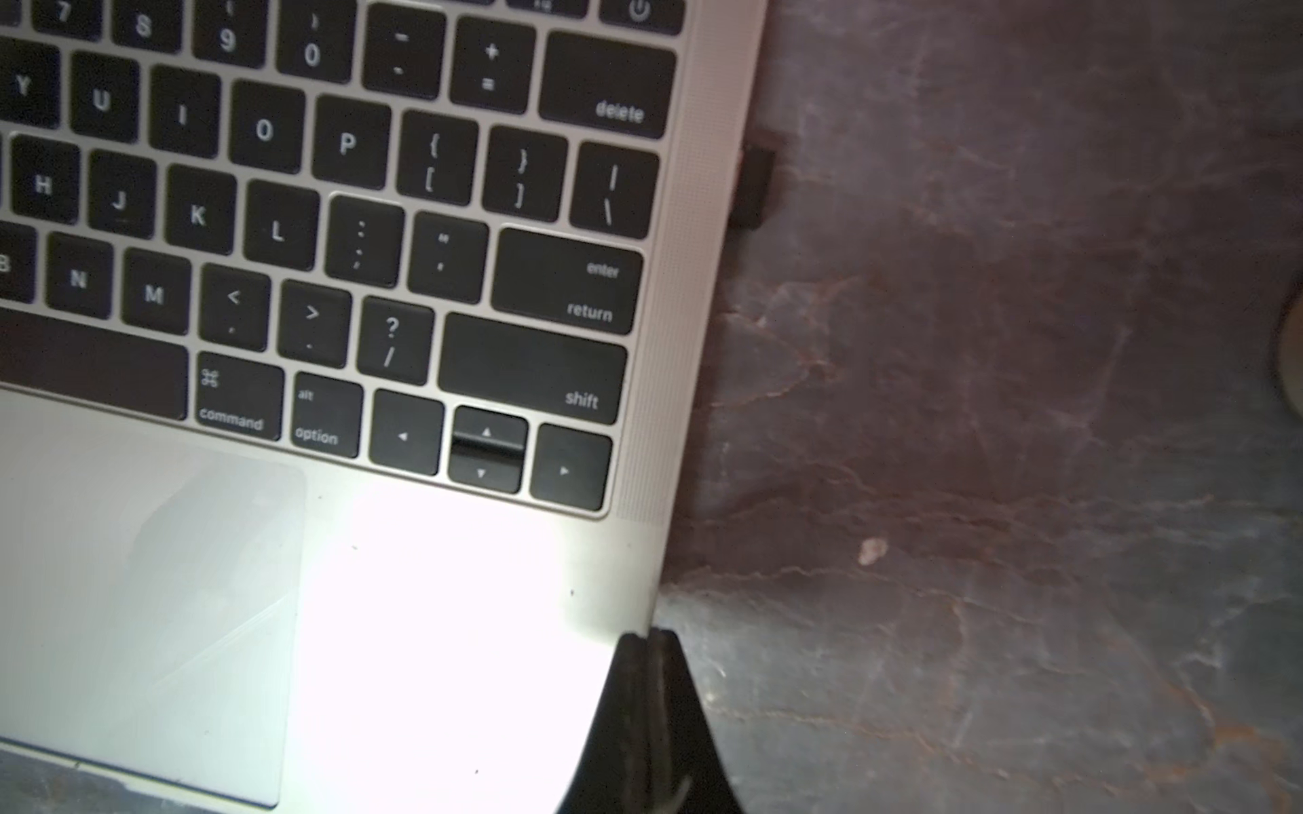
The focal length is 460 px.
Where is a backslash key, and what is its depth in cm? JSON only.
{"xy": [612, 195], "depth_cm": 9.0}
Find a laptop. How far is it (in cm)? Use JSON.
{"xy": [422, 598], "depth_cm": 10.4}
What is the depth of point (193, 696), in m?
0.114
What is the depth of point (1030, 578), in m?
0.106
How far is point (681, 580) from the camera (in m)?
0.110
